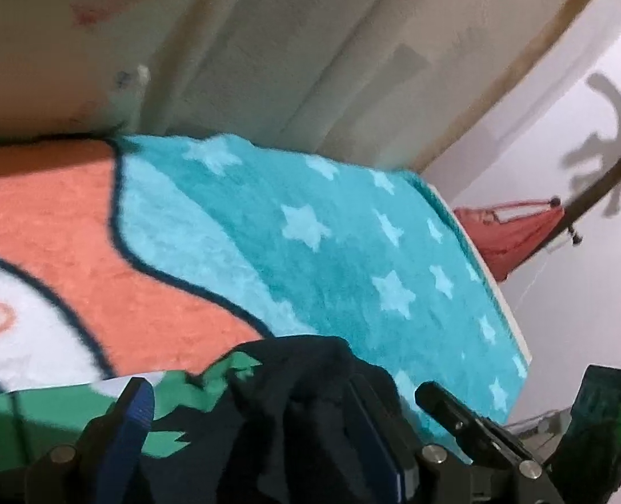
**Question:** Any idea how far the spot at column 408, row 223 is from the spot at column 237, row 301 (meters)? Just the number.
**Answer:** 0.307

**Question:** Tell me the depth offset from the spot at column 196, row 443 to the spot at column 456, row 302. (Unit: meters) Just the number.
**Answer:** 0.283

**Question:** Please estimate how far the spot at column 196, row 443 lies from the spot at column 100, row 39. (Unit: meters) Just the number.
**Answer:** 0.215

